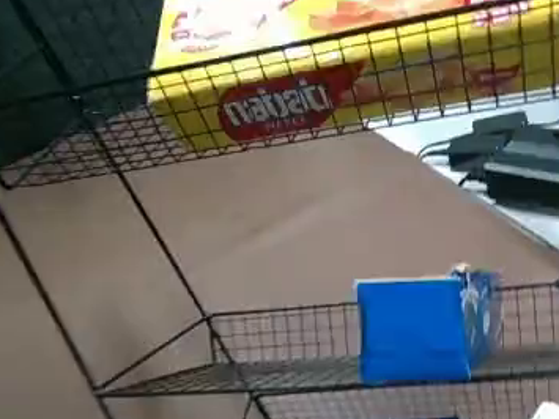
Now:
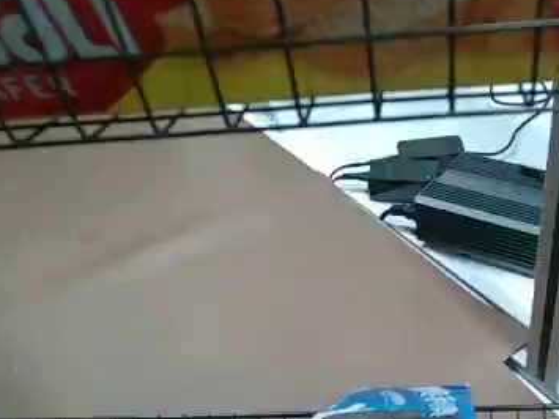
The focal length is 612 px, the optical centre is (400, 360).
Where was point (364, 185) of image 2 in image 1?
[446, 159]
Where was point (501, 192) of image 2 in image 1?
[555, 155]
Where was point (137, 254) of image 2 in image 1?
[274, 227]
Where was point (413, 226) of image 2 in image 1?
[485, 188]
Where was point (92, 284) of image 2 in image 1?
[243, 251]
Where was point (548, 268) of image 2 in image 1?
out of view
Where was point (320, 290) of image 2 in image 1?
[412, 243]
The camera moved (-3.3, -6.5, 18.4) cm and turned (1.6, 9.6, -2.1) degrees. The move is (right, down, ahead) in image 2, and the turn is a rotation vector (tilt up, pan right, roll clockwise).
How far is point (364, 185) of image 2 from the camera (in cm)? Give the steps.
Match in image 1: (446, 159)
Lens distortion: small
Corrected for the turn = (446, 159) rotated by (-1.6, -9.6, 2.1) degrees = (350, 178)
Shift in x = 350 − 364 = -14 px
Pixels from centre = 350 − 400 = -50 px
Depth = (focal length × move right − pixels from centre × move ahead) ÷ shift = (612 × (-3.3) − (-50) × 18.4) ÷ (-14) = (-2019.6 − (-920)) ÷ (-14) = -1099.6 ÷ (-14) = 78.5 cm
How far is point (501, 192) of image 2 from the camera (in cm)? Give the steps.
Match in image 1: (555, 155)
Lens distortion: small
Corrected for the turn = (555, 155) rotated by (-1.6, -9.6, 2.1) degrees = (455, 183)
Shift in x = 455 − 501 = -46 px
Pixels from centre = 455 − 400 = 55 px
Depth = (focal length × move right − pixels from centre × move ahead) ÷ shift = (612 × (-3.3) − 55 × 18.4) ÷ (-46) = (-2019.6 − 1012) ÷ (-46) = -3031.6 ÷ (-46) = 65.9 cm
